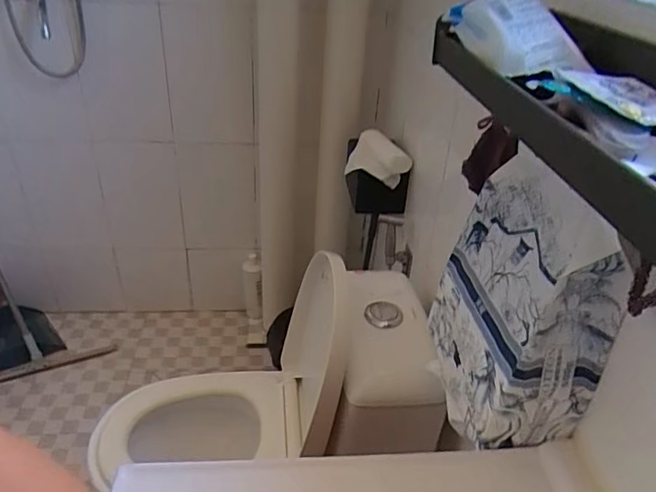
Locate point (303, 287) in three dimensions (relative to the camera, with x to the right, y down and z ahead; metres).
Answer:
(-0.051, 0.085, 1.040)

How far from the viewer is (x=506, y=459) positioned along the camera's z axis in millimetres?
538

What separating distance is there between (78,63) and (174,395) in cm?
91.7

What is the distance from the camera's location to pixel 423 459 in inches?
20.88

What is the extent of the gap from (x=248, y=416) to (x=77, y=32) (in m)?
1.036

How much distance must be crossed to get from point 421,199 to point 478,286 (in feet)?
1.757

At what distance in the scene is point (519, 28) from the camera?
0.452 metres

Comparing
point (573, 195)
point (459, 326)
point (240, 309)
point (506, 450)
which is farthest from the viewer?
point (240, 309)

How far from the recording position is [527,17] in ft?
1.486

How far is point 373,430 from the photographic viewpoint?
82.5 centimetres

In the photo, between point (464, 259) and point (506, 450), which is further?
point (464, 259)

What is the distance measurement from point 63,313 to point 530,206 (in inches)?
72.75

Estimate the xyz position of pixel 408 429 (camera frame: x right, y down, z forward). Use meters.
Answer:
(0.130, 0.296, 0.824)

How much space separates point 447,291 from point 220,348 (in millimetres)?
1278

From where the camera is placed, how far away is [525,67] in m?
0.446

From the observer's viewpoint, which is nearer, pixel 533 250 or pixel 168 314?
pixel 533 250

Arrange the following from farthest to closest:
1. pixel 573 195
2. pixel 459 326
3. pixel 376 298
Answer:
pixel 376 298, pixel 459 326, pixel 573 195

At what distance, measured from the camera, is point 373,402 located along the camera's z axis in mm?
810

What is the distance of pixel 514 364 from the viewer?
0.500 metres

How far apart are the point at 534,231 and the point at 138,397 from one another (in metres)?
0.962

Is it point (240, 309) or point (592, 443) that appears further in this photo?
point (240, 309)

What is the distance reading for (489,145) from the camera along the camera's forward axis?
0.670 meters

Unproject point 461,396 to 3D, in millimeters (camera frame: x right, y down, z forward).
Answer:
(155, 175, 597)
